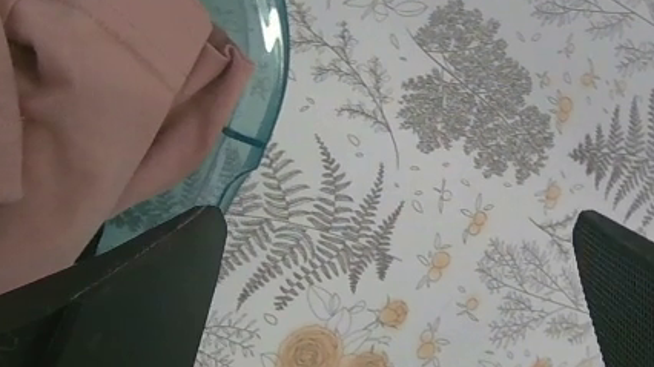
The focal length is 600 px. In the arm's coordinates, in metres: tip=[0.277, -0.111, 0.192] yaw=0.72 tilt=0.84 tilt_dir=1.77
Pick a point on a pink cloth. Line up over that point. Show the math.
Pink cloth: pixel (82, 83)
Where the gripper would land: (224, 133)
Offset right in the image ≈ -0.064 m
Offset up in the image ≈ 0.031 m
Image right, in the arm's axes = (cos(yaw), sin(yaw)) = (cos(0.72), sin(0.72)) = (0.752, 0.659)
Image up, in the arm's axes = (-sin(yaw), cos(yaw)) = (-0.659, 0.752)
Move = offset right * image right + offset up * image up = -0.064 * (0.752, 0.659) + 0.031 * (-0.659, 0.752) = (-0.069, -0.019) m
New position = tip + move = (0.277, -0.111) + (-0.069, -0.019) = (0.208, -0.130) m
Distance to move = sqrt((-0.069)^2 + (-0.019)^2) = 0.072 m
Lined up before moving (within 0.02 m)? 0.072 >= 0.02, so no
